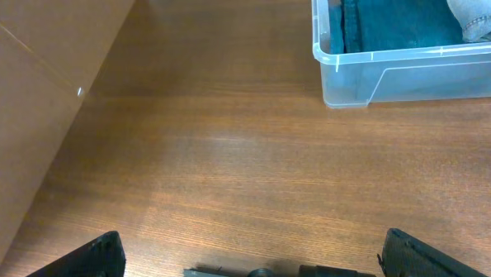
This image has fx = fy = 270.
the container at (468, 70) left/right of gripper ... right
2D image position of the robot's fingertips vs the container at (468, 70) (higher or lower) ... lower
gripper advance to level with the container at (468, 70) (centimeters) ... 28.6
